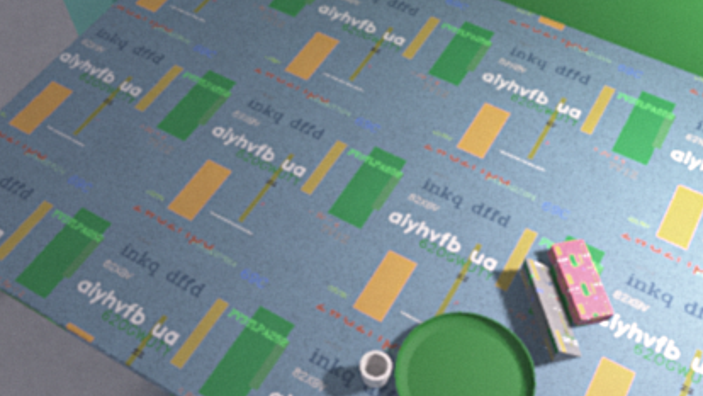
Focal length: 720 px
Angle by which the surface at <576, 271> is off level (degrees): 0
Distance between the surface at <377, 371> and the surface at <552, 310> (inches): 11
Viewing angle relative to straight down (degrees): 34
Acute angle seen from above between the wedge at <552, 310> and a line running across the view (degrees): 79
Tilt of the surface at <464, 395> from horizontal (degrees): 0
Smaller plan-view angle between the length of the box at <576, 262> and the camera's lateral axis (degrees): 79
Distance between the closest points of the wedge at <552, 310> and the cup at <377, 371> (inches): 10
